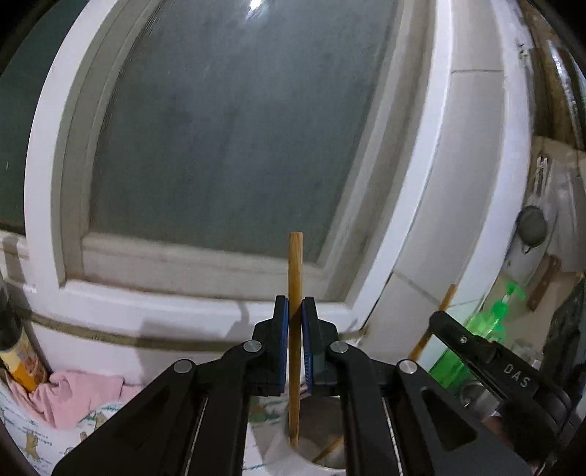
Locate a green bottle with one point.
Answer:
[487,330]

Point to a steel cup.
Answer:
(318, 421)

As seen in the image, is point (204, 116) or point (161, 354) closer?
point (204, 116)

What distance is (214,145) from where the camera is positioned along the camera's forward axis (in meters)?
0.17

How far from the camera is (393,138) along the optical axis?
0.23 m

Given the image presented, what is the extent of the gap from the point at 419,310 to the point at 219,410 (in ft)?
0.86

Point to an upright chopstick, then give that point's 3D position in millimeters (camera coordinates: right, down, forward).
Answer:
[294,278], at (1, 18, 114)

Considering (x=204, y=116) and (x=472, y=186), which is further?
(x=472, y=186)

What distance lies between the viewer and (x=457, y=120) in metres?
0.20

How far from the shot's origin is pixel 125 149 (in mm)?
137

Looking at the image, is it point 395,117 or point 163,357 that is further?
point 395,117

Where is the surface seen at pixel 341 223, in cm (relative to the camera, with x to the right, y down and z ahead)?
(5.6, -2.3, 25.0)

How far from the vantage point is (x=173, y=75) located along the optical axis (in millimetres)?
129

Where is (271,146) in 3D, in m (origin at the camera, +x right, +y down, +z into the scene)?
(-0.018, -0.088, 0.188)

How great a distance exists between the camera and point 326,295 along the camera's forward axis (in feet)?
0.94

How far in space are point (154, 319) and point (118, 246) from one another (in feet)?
0.25

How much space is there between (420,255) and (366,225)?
82 mm

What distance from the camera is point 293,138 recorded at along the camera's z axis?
19.3 centimetres

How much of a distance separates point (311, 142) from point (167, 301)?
0.20m

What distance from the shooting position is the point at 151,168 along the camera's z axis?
0.15 m
